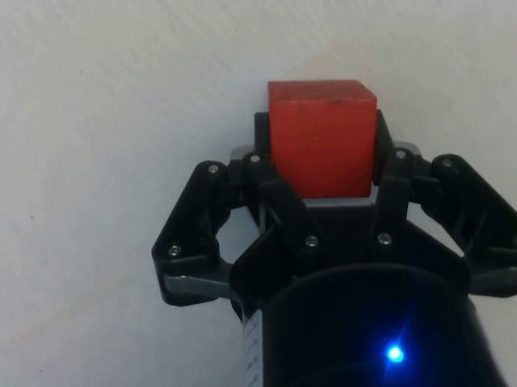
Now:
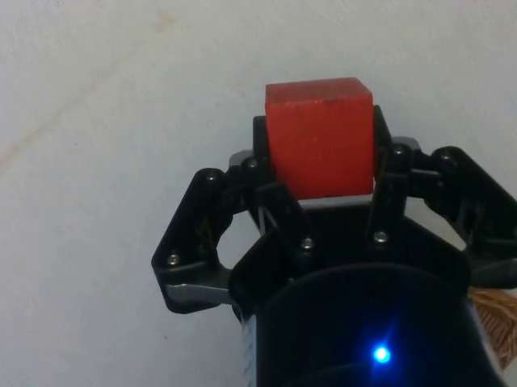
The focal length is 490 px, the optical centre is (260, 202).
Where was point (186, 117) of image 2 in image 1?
[189, 350]
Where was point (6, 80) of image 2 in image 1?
out of view
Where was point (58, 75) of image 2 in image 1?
[24, 296]
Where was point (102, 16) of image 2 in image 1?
[94, 238]
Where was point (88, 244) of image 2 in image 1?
out of view
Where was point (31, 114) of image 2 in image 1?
out of view
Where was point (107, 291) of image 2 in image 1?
out of view
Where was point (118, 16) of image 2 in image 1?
[116, 240]
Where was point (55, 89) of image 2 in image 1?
[18, 312]
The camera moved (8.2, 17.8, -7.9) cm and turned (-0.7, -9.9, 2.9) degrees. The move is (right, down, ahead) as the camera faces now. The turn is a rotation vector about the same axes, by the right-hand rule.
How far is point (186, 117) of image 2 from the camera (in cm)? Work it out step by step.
In image 1: (189, 350)
Lens distortion: small
Corrected for the turn = (189, 350) rotated by (0.7, 9.9, -2.9) degrees = (282, 343)
Disparity in y = 343 − 117 = 226 px
Pixels from centre = 343 − 202 = 141 px
Depth = (focal length × move down − pixels from centre × move ahead) ÷ disparity = (490 × 17.8 − 141 × (-7.9)) ÷ 226 = (8722 − (-1113.9)) ÷ 226 = 9835.9 ÷ 226 = 43.5 cm
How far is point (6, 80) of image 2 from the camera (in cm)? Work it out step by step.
In image 1: out of view, so can't triangulate
Estimated depth ≈ 44.5 cm
